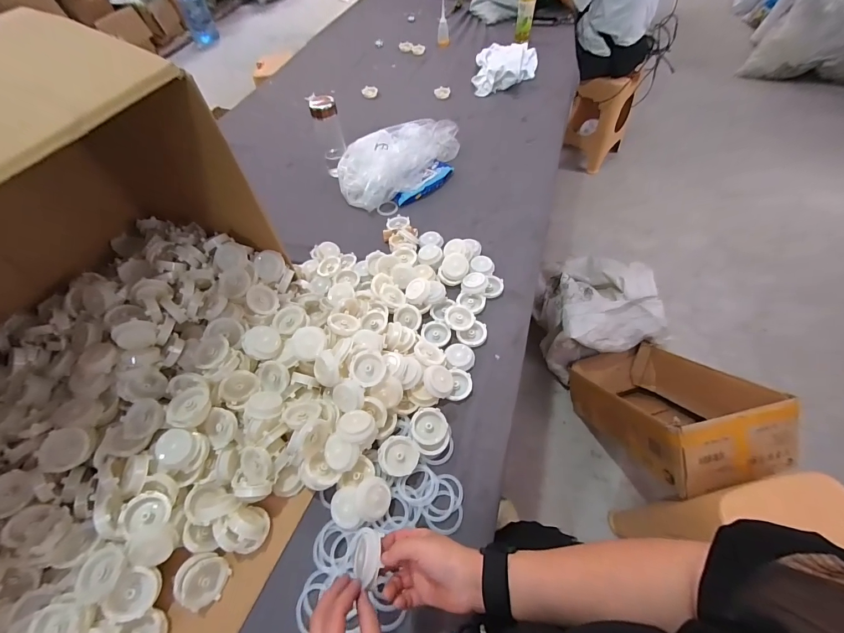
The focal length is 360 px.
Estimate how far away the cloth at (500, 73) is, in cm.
136.7
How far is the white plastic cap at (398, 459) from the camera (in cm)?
56.3
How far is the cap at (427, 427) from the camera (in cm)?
59.0
